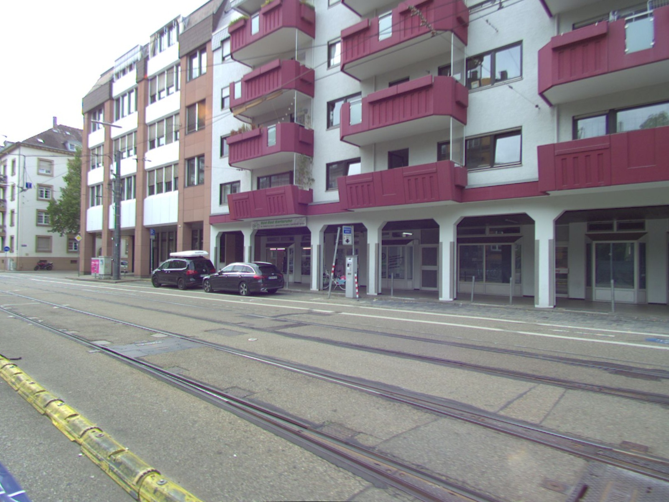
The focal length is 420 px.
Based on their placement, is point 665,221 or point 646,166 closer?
point 646,166

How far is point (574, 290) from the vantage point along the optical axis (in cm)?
1633

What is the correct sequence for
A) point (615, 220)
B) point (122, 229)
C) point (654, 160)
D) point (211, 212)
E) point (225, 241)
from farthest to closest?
point (122, 229) → point (225, 241) → point (211, 212) → point (615, 220) → point (654, 160)

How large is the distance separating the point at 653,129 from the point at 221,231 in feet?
64.7

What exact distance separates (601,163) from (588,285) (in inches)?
245

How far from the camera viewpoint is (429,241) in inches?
793

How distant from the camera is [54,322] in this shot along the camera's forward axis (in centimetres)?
944

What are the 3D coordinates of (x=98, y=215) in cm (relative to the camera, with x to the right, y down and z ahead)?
(-2046, -301, 3511)

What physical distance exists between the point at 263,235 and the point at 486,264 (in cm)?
1319

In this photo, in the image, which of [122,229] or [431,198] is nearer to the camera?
[431,198]

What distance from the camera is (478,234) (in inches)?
735

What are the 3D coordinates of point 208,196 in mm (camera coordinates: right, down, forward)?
(-7568, -3189, 24752)

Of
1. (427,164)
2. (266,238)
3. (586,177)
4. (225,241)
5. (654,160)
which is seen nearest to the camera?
(654,160)

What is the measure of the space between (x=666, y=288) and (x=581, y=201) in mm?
5030

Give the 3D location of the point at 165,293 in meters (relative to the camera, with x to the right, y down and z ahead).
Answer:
(-8.31, 2.03, 20.15)

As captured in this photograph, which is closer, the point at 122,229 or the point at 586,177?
the point at 586,177

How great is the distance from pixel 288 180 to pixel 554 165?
12.6 metres

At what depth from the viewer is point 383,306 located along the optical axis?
14.5 m

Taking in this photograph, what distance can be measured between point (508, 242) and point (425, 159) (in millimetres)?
5089

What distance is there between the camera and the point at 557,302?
1339cm

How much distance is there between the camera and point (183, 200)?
26522 millimetres

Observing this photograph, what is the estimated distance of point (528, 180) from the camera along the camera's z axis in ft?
43.3

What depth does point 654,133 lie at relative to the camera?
1059cm
